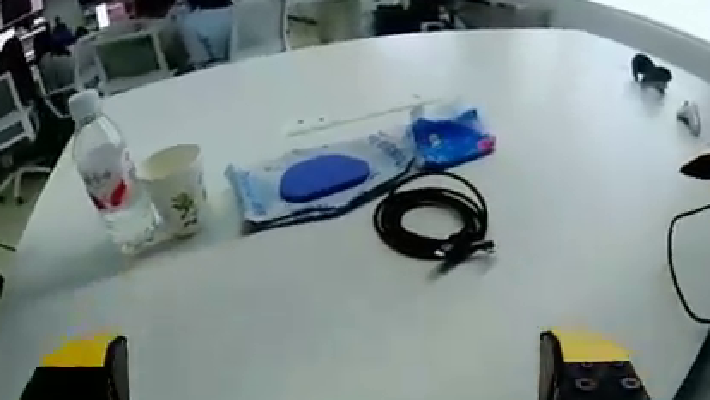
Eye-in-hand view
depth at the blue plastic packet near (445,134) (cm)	48.3
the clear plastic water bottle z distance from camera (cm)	29.4
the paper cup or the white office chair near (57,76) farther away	white office chair
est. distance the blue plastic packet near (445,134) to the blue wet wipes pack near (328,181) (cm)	18.8
